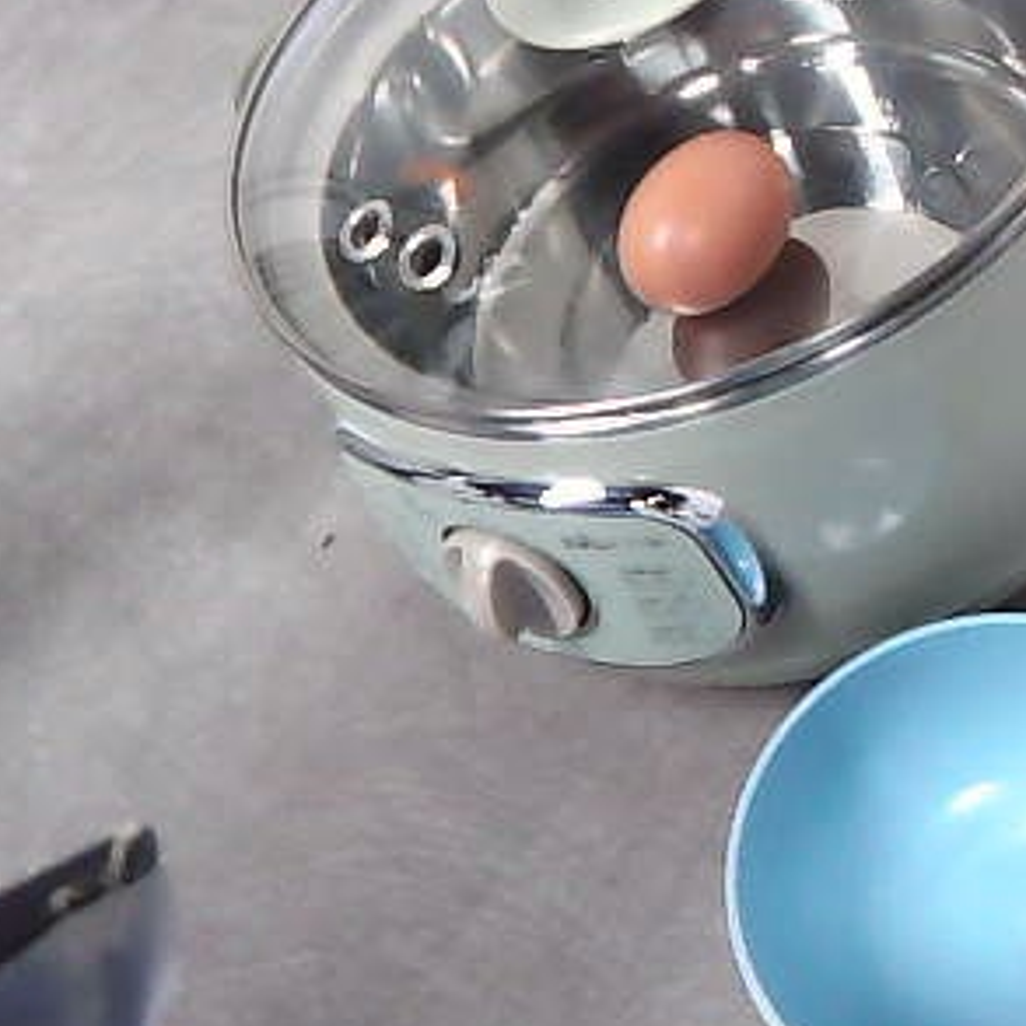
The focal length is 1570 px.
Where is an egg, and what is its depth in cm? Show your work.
Location: (712, 204)
Edges: (624, 277), (785, 171)
Size in pixels = sqrt((785 - 624)^2 + (277 - 171)^2) = 193 px
Physical size: about 5.3 cm
Depth = focal length * physical size / size in pixels = 1570 * 5.3 / 193 = 43.1 cm
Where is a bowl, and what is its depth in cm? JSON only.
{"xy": [985, 877], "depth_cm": 39.2}
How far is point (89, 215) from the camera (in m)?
0.69
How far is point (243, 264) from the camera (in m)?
0.41
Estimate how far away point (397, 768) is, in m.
0.48
